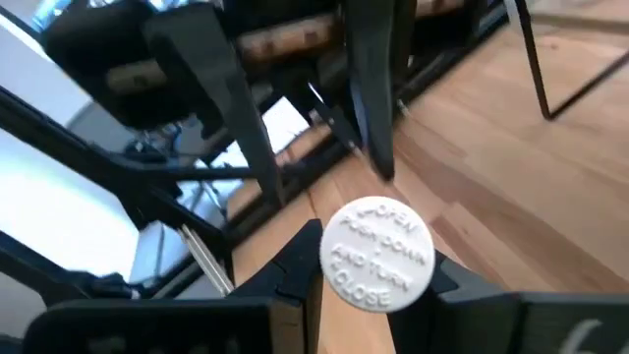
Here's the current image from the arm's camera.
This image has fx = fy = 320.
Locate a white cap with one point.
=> <378, 254>
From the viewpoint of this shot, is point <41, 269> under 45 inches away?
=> Yes.
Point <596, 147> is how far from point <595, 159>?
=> Around 0.6 inches.
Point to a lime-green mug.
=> Not in frame.
